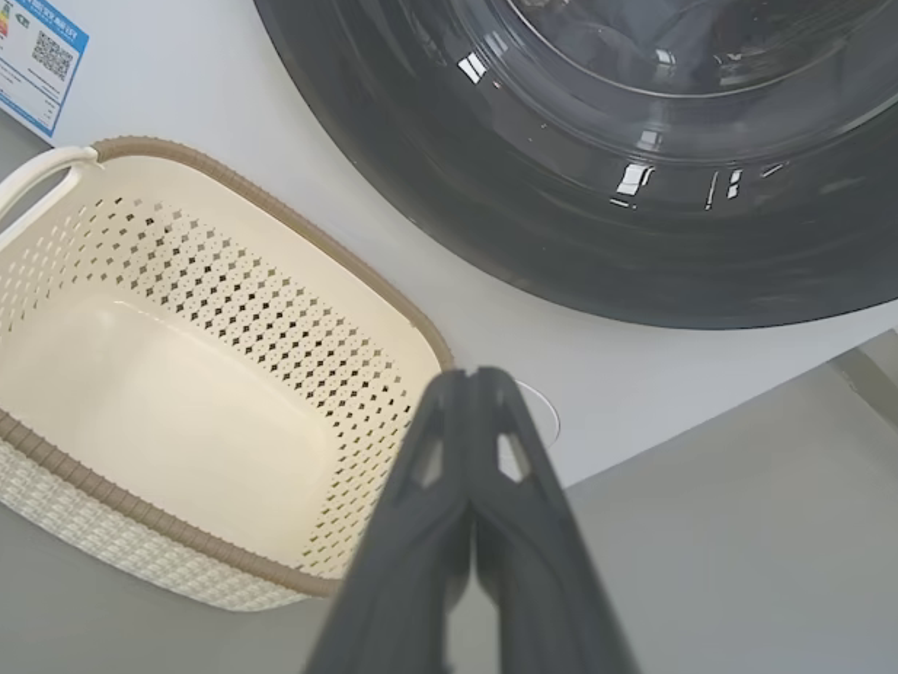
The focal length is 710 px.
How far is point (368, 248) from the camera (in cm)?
50.1
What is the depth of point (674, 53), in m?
0.41
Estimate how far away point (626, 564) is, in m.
0.71
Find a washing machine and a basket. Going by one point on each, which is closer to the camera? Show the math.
Washing machine: at (696, 40), depth ≈ 40.0 cm
Basket: at (184, 360), depth ≈ 51.7 cm
Compare the depths: 40.0 < 51.7
Closer: washing machine
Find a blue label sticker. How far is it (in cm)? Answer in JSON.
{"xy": [35, 42], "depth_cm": 45.7}
